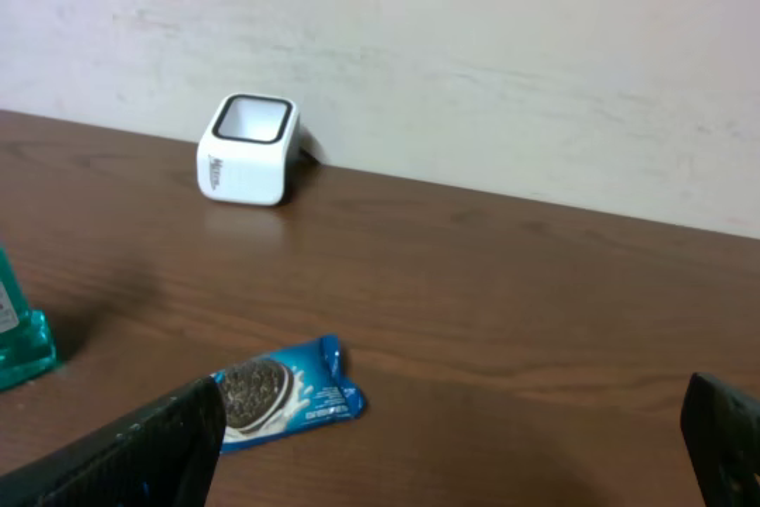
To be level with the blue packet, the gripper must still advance 0.127m.
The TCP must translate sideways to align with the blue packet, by 0.089m to the left.
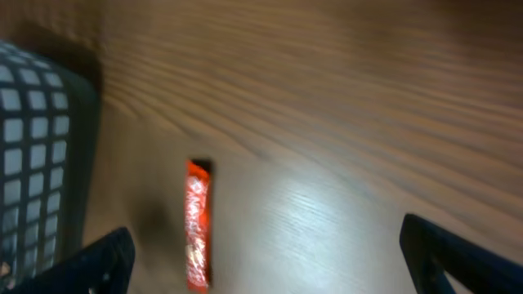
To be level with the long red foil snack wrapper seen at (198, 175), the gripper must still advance 0.164m.
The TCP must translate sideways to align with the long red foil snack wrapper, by 0.063m to the left.
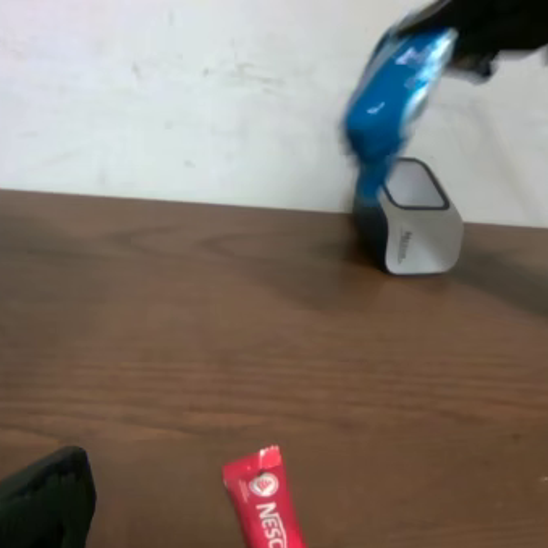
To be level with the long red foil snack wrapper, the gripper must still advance 0.142m.
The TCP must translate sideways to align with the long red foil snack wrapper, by 0.048m to the left.
